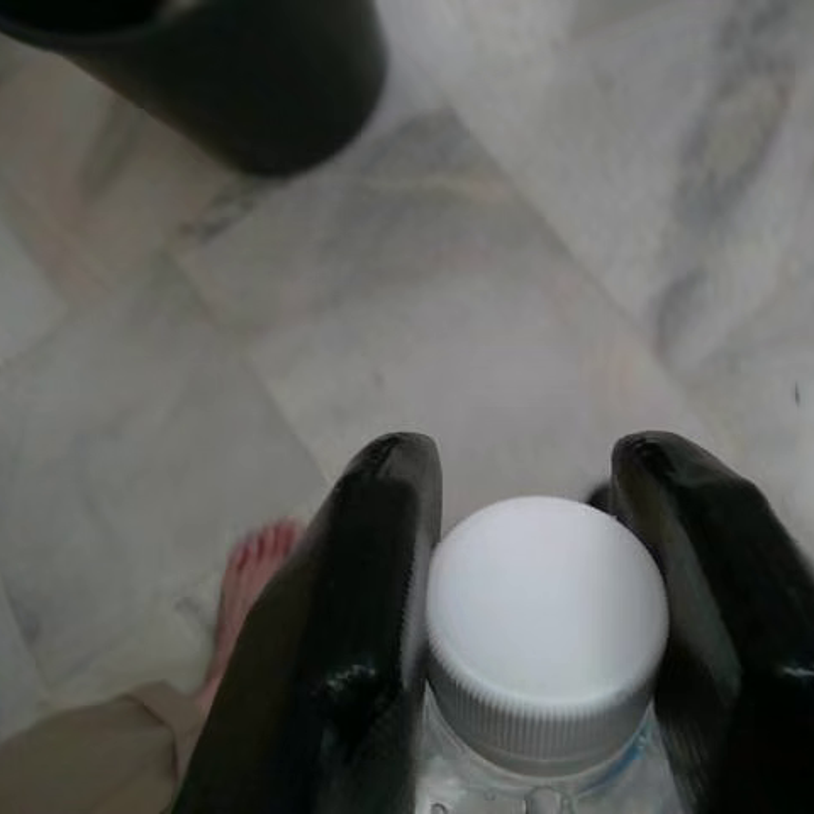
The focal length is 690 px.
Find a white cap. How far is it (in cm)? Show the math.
Location: (546, 594)
Opposite edges: (546, 497), (546, 775)
Size in pixels = 775 - 497 = 278 px
Real size ~ 3.1 cm
Distance from the camera = focal length * real size / size in pixels = 690 * 3.1 / 278 = 7.7 cm
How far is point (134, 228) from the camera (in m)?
0.807
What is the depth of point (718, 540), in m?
0.067
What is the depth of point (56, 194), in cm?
82.7
